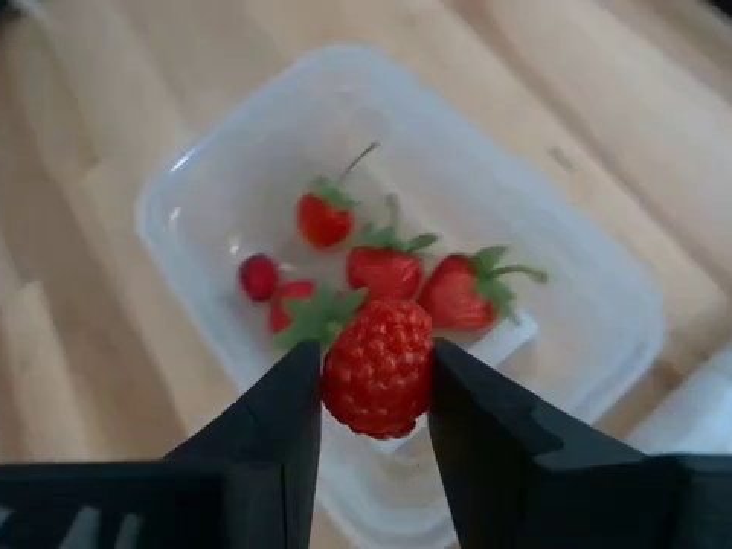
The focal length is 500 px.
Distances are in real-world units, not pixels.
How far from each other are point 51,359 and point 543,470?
250mm

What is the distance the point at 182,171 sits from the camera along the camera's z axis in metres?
0.20

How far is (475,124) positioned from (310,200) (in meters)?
0.09

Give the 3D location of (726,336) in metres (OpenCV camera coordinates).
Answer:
(0.141, 0.024, 0.202)

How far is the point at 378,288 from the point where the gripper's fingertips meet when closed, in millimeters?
87

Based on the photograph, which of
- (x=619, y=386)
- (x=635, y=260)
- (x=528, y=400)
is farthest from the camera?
(x=635, y=260)

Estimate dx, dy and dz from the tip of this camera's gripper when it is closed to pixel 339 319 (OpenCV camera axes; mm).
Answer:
(-14, -1, 87)

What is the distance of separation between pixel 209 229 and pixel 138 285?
46 millimetres

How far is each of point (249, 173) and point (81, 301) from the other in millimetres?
110

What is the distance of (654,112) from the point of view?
239 millimetres

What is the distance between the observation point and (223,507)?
37 mm

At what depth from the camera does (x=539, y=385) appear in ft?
0.67

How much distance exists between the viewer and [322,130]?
0.799ft

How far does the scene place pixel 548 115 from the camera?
0.25 m

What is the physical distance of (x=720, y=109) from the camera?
23.6 cm

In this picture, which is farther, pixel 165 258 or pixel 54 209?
pixel 54 209

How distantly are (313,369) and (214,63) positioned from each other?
25.6 cm

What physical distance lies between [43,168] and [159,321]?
129mm

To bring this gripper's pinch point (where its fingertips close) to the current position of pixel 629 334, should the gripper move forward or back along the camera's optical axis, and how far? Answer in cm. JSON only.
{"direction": "forward", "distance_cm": 5.3}

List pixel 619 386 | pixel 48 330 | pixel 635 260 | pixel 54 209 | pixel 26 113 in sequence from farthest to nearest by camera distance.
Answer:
pixel 26 113
pixel 54 209
pixel 48 330
pixel 635 260
pixel 619 386

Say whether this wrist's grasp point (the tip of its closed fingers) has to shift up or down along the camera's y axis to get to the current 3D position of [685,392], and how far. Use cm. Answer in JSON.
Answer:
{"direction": "down", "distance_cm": 2.2}

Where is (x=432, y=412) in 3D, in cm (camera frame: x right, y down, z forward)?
(1.3, 2.6, 9.5)

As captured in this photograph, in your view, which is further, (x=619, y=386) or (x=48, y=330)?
(x=48, y=330)

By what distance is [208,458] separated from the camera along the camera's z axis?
57 mm

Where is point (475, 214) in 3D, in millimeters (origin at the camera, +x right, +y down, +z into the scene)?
(43, -24, 199)

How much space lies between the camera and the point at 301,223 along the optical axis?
229mm

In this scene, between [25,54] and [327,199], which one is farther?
[25,54]
